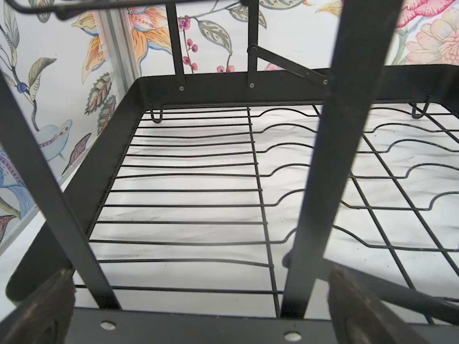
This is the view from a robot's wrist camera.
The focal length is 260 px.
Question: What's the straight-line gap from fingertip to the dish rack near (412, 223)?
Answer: 23.4 cm

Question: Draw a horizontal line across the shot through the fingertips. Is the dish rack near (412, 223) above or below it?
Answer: above

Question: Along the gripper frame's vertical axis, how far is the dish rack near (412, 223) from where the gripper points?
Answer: 7.9 cm down

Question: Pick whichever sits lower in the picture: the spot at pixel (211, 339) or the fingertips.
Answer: the spot at pixel (211, 339)

